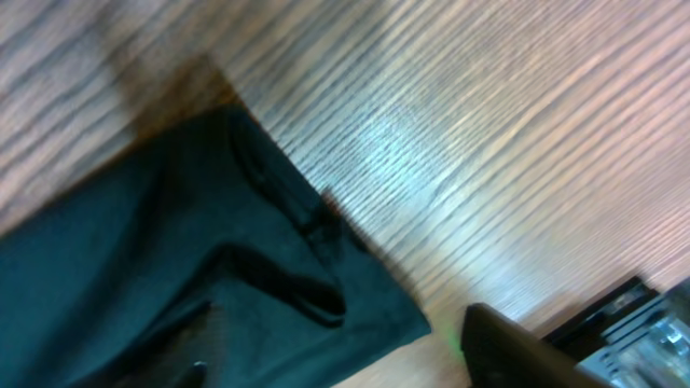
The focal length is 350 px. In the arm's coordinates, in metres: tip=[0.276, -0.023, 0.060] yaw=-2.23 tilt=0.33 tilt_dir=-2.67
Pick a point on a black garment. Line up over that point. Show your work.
Black garment: at (197, 232)
Spot straight below the gripper: (297, 197)
Gap right in the picture ≈ -0.042 m
Gap up in the picture ≈ -0.010 m
Picture right, in the arm's axes = (cos(yaw), sin(yaw)) = (cos(-2.23), sin(-2.23)) = (-0.612, -0.790)
Picture up, in the arm's axes = (-sin(yaw), cos(yaw)) = (0.790, -0.612)
Move = gap right × picture right + gap up × picture up = -0.042 × (-0.612, -0.790) + (-0.010) × (0.790, -0.612) = (0.018, 0.039) m
Goal = tip + move = (0.276, -0.023) + (0.018, 0.039) = (0.294, 0.016) m
Distance to move = √(0.018² + 0.039²) = 0.043 m
Lined up before the move (within 0.02 m)? 0.043 ≥ 0.02, so no
